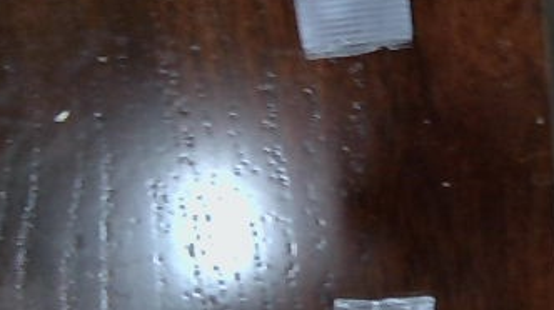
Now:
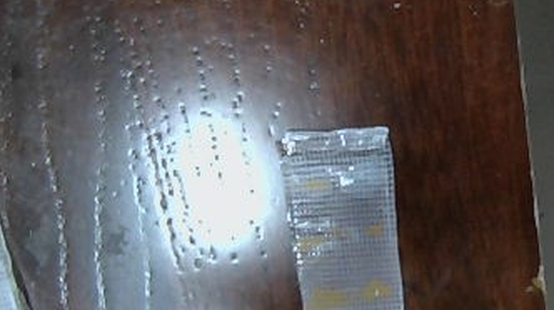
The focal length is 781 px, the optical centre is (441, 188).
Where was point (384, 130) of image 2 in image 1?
[430, 300]
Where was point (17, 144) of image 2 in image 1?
[78, 309]
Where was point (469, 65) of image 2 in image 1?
[513, 240]
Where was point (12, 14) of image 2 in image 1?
[78, 189]
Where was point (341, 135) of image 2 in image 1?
[388, 304]
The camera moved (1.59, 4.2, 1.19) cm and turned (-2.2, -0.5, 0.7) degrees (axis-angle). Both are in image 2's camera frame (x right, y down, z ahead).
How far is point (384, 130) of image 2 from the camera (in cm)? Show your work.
In image 1: (430, 300)
Lens distortion: small
Without the rotation = (430, 300) rotated by (2.2, 0.5, -0.7) degrees = (438, 270)
Parallax in y = 270 - 130 = 140 px
Pixels from centre = 270 - 188 = 82 px
Depth = (focal length × move down - pixels from centre × move ahead) / parallax = (781 × 4.2 - 82 × 1.19) / 140 = (3280.2 - 97.58) / 140 = 3182.62 / 140 = 22.7 cm
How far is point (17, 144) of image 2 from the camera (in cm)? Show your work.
In image 1: (78, 309)
Lens distortion: small
Without the rotation = (78, 309) rotated by (2.2, 0.5, -0.7) degrees = (89, 282)
Parallax in y = 282 - 144 = 138 px
Pixels from centre = 282 - 188 = 94 px
Depth = (focal length × move down - pixels from centre × move ahead) / parallax = (781 × 4.2 - 94 × 1.19) / 138 = (3280.2 - 111.86) / 138 = 3168.34 / 138 = 23.0 cm
